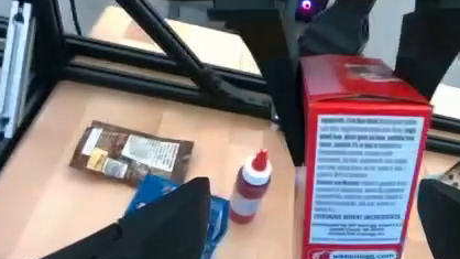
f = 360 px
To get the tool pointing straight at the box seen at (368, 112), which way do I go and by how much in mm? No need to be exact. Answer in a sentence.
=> In the plane perpendicular to the gripper's axis, the tool must move to align with the box seen at (368, 112) by 18 millimeters right and 19 millimeters up.
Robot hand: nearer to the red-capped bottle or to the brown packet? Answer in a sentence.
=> If you compare the red-capped bottle and the brown packet, the one nearest the gripper jaws is the red-capped bottle.
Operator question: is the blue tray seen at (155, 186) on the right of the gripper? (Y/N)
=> N
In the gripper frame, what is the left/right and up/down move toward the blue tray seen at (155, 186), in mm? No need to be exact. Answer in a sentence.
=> To line the gripper up with the blue tray seen at (155, 186) in its own frame, it should move 113 millimeters left and 82 millimeters down.
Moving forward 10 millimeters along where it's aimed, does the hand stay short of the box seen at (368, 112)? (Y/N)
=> Y
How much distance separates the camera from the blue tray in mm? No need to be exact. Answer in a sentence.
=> In camera coordinates, the blue tray has a depth of 283 millimeters.
